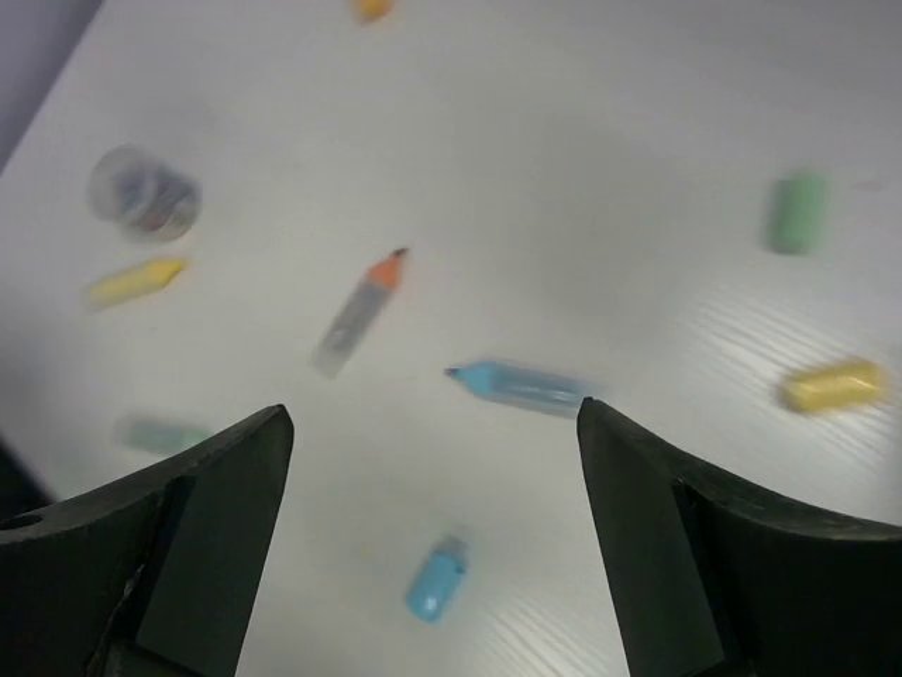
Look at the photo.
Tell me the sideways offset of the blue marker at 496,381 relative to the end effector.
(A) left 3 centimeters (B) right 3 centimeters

(B)

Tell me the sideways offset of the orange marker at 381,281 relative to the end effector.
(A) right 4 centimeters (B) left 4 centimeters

(B)

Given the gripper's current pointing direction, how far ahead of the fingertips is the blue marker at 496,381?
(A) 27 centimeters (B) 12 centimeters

(B)

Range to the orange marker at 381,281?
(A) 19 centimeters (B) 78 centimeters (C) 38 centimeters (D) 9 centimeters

(C)

